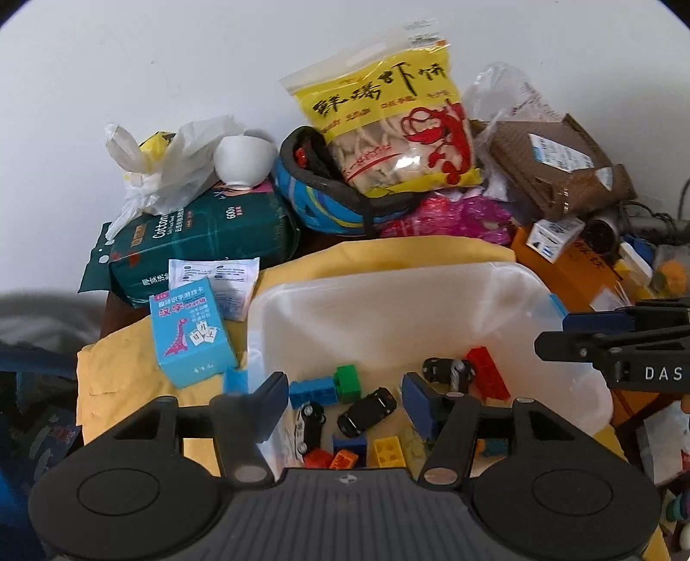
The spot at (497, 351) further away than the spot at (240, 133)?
No.
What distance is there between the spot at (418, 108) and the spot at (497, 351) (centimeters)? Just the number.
33.9
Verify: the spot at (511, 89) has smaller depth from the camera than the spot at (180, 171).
No.
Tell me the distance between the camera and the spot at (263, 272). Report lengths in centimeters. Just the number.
40.3
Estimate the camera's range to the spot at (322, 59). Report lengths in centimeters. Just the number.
39.0
